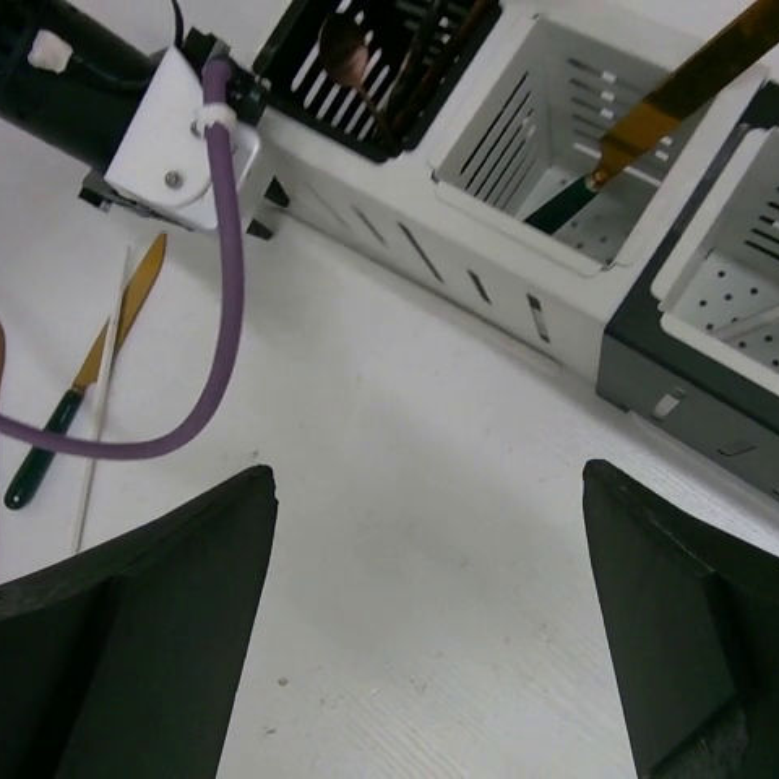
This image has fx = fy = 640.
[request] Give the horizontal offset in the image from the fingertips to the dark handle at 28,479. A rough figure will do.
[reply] left: 0.26 m
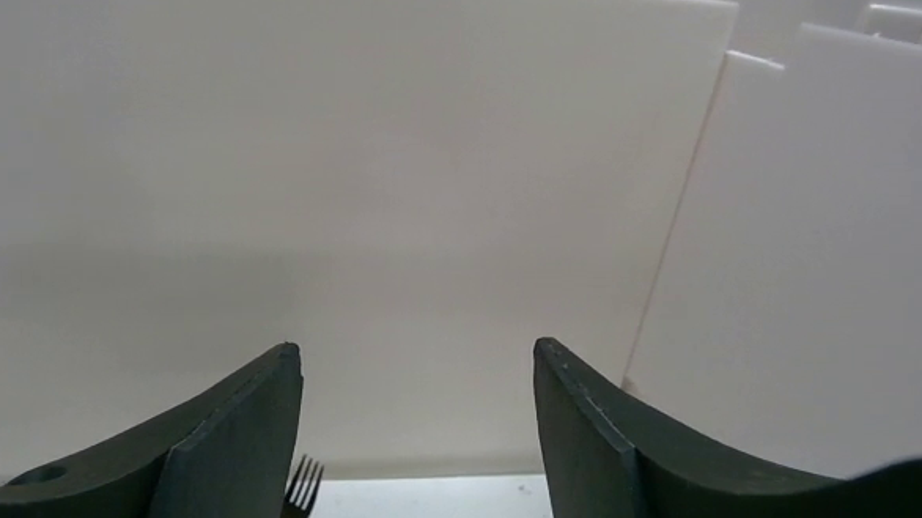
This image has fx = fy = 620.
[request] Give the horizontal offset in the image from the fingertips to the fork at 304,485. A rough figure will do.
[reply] left: 0.10 m
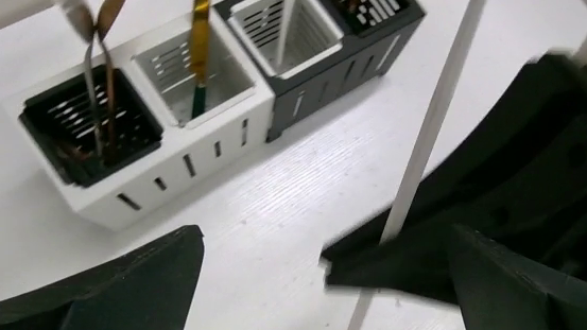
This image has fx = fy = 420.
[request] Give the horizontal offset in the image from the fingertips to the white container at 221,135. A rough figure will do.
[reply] left: 0.10 m
